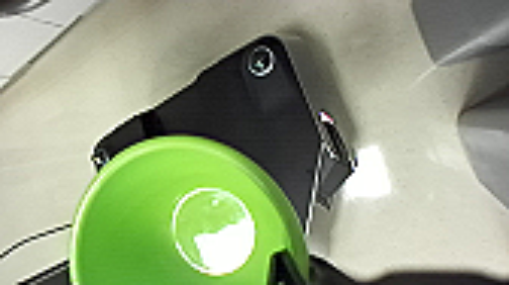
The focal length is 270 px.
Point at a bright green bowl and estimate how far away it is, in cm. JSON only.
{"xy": [186, 219], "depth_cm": 18.3}
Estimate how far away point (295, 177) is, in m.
0.504
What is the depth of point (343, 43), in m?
0.729
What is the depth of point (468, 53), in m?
0.534
